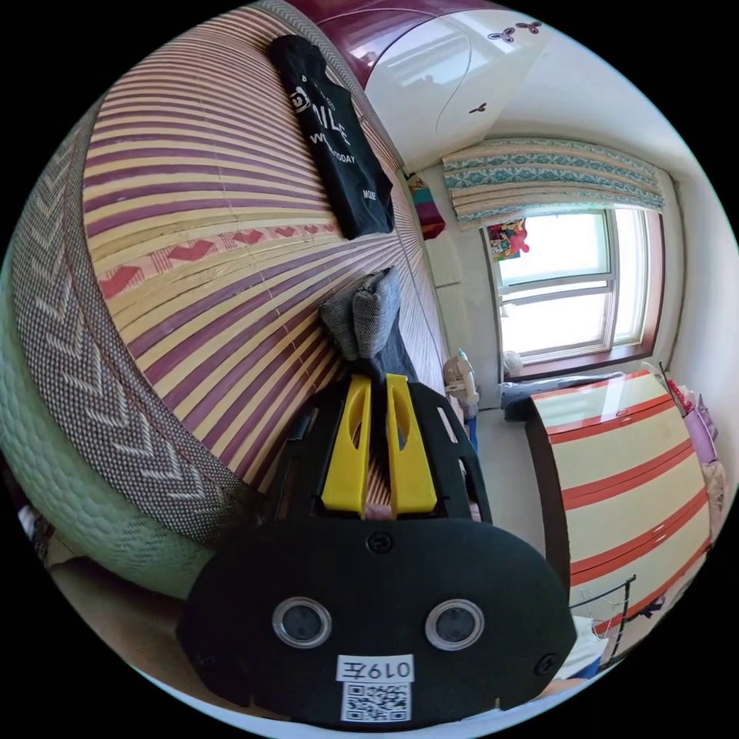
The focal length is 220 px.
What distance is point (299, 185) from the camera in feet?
0.66

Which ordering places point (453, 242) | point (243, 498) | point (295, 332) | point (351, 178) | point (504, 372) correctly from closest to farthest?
point (243, 498)
point (295, 332)
point (351, 178)
point (453, 242)
point (504, 372)

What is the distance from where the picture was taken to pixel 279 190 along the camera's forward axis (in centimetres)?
16.8

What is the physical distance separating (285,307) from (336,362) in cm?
9.2

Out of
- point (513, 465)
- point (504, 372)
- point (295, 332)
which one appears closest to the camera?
point (295, 332)

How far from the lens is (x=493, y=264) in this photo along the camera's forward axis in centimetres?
215.7

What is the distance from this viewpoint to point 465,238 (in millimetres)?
1962

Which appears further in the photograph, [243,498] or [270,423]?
[270,423]

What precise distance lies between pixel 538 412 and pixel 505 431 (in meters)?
0.83

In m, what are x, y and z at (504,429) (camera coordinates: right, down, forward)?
(1.949, 0.834, 2.847)

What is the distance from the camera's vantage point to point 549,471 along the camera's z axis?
5.512ft

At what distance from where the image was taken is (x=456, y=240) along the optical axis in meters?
1.99

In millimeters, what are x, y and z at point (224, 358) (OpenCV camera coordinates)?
(-94, -9, 117)

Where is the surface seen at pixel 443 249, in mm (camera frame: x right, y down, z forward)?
(751, -1351, 2085)

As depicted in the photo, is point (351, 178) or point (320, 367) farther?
point (351, 178)

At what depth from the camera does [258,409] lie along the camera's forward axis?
0.458 feet

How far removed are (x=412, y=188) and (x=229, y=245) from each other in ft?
8.17

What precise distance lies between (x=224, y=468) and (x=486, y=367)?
3.18 meters

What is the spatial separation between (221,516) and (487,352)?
307.2cm

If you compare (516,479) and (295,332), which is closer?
(295,332)

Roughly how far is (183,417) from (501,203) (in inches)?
100.10

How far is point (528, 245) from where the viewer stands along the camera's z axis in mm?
1969

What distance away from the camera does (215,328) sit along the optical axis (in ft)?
0.36
